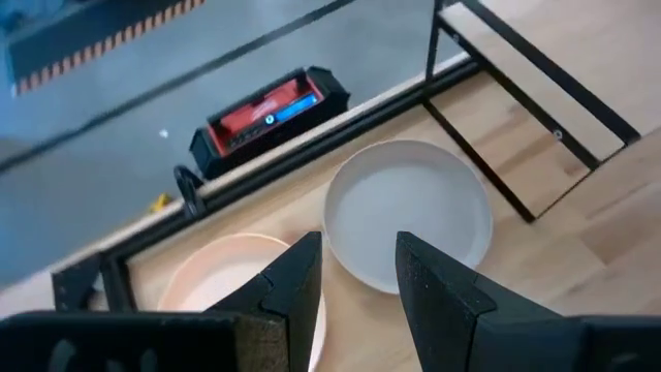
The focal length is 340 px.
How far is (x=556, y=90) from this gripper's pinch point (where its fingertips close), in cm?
25.3

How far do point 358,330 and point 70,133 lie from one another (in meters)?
2.02

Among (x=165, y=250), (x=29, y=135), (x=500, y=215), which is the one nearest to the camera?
(x=500, y=215)

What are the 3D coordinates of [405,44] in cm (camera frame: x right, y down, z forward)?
(36.9, -72.9, 169.0)

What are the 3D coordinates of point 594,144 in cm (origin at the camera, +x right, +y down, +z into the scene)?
(19.4, -3.3, 24.5)

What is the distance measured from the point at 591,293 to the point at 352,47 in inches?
64.54

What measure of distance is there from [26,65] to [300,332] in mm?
2807

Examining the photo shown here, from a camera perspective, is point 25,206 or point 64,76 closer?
point 25,206

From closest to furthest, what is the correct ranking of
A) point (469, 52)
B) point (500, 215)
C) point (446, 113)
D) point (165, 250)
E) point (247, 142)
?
point (469, 52) < point (500, 215) < point (165, 250) < point (446, 113) < point (247, 142)

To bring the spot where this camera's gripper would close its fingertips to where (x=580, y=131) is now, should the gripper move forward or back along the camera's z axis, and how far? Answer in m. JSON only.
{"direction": "forward", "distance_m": 0.141}

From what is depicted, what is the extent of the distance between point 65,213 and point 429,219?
5.776 ft

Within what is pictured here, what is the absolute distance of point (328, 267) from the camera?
0.38 m

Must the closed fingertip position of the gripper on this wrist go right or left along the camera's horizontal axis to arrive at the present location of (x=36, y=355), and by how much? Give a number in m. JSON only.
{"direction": "left", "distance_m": 0.041}

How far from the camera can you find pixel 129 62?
191.5cm

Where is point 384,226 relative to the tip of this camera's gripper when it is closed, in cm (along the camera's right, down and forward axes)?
(5.1, 2.5, 28.1)

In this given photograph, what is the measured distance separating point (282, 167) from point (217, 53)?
169.7cm

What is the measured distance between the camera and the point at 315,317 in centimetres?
8.9

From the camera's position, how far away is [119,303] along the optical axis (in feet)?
1.24

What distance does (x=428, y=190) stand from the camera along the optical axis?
402 millimetres

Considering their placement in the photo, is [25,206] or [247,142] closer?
[247,142]

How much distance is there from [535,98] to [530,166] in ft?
0.52

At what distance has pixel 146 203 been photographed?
4.864 ft

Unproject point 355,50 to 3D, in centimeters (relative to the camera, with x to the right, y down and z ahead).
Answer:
(12.0, -71.3, 171.7)

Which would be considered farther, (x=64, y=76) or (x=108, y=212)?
(x=64, y=76)

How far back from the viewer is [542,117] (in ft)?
0.88

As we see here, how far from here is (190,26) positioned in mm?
1985

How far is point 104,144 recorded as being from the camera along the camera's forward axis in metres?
1.67
